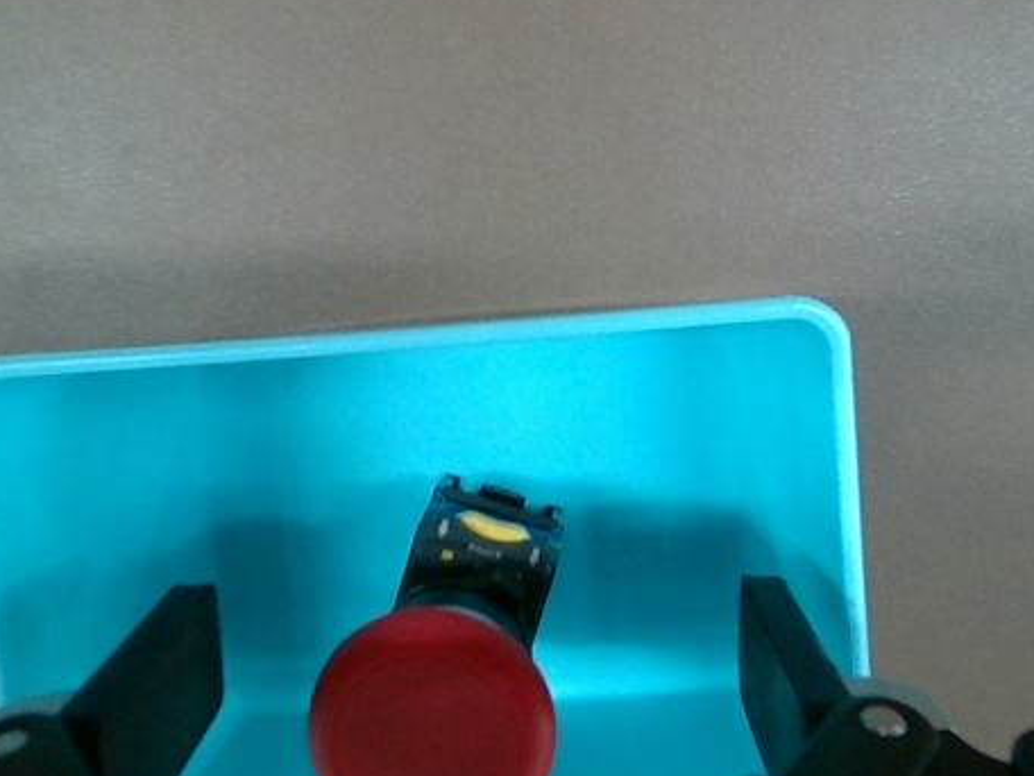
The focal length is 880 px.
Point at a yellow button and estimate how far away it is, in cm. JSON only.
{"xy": [490, 529], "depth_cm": 17.1}
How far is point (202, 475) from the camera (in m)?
0.21
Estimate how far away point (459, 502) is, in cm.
18.1
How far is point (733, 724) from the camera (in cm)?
19.8
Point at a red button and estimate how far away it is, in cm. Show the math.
Position in the image: (429, 706)
Edge pixels: (311, 705), (552, 705)
Size in the image = 552 - 311 = 241 px
Actual size ≈ 3.7 cm
Depth = focal length · actual size / size in the image = 880 · 3.7 / 241 = 13.5 cm
